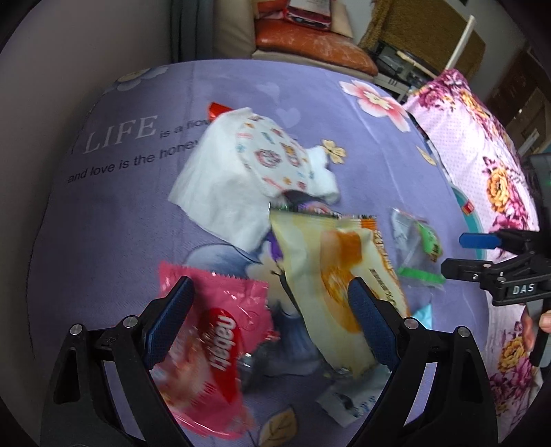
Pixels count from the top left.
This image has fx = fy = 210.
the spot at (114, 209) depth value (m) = 0.159
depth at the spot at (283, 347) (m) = 0.139
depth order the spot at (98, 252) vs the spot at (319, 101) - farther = spot at (319, 101)
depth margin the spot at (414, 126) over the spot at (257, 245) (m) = 0.153
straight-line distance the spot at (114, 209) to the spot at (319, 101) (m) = 0.304
